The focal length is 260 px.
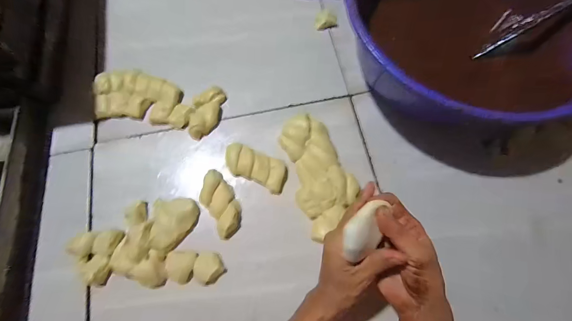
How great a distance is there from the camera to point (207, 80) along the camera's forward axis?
2.175ft

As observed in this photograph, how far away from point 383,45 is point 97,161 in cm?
74.0

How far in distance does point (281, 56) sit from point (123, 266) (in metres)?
0.642

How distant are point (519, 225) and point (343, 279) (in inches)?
15.46

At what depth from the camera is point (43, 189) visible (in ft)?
1.500

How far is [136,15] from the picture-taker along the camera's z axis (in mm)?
517

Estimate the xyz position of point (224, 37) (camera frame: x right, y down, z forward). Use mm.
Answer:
(-160, -321, 672)

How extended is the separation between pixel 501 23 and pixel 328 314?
66.4 cm

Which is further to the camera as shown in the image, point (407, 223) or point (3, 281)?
point (3, 281)

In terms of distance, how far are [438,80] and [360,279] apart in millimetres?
608

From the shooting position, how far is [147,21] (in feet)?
1.752

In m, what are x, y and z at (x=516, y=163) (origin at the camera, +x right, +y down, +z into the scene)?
(0.416, 0.005, 0.466)

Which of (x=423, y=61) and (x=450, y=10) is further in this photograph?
(x=423, y=61)

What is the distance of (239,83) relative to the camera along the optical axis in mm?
725

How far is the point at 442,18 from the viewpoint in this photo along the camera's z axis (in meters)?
0.624

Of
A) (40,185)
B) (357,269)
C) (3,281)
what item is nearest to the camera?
(357,269)

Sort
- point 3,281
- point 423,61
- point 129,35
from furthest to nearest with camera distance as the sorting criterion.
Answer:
point 423,61, point 129,35, point 3,281

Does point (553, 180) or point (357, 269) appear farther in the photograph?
point (553, 180)

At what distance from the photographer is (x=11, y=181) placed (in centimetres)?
41.6

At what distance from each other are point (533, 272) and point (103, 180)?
77.2 cm

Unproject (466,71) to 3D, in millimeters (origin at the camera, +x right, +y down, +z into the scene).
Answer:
(431, -214, 617)

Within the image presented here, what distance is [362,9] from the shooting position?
0.696 metres

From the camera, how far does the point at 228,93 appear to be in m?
0.706
